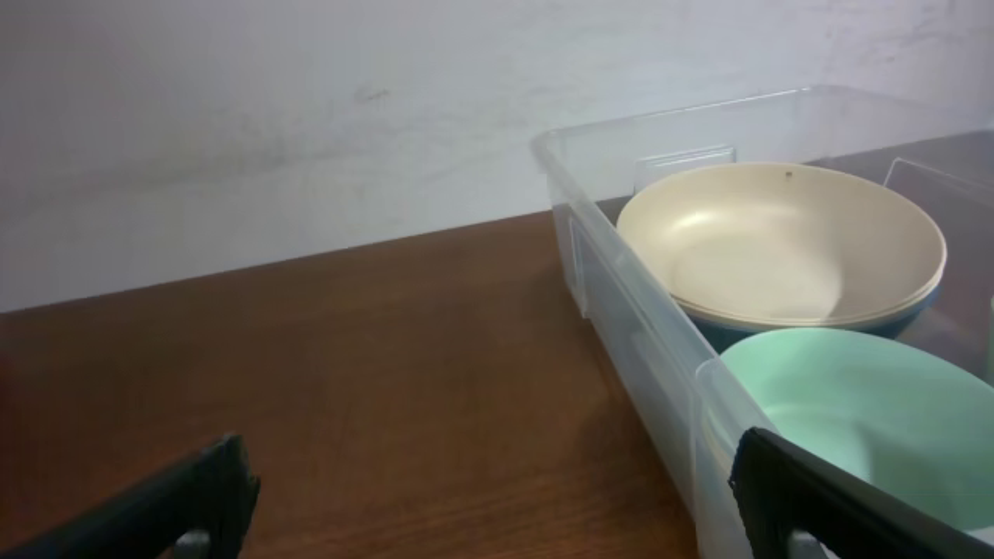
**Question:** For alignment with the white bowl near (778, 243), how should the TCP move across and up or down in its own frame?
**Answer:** Right 231mm, down 82mm

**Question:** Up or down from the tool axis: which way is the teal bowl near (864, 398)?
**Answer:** Down

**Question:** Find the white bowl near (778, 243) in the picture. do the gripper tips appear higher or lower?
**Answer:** Lower

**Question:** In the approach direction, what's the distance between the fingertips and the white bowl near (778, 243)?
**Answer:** 316mm

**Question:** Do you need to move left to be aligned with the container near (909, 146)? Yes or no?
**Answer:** No

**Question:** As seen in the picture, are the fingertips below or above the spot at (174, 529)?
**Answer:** Above

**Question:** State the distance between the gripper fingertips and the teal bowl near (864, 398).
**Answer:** 261mm

